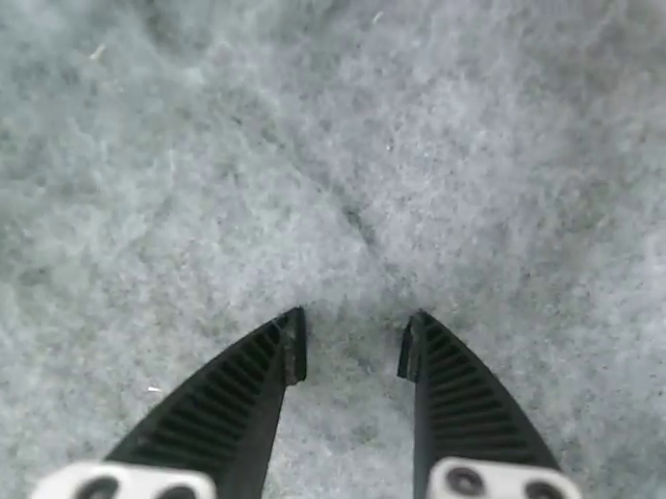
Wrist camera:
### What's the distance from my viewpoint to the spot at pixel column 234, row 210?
Roughly 11.4 centimetres from the viewpoint.

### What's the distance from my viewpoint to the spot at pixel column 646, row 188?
Roughly 12.3 centimetres from the viewpoint.

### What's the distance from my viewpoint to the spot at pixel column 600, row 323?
Roughly 13.1 centimetres from the viewpoint.

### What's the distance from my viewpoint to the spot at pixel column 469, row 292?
Roughly 12.5 centimetres from the viewpoint.

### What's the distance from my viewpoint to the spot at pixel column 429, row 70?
Roughly 11.1 centimetres from the viewpoint.

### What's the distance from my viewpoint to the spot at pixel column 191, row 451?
Roughly 8.0 centimetres from the viewpoint.

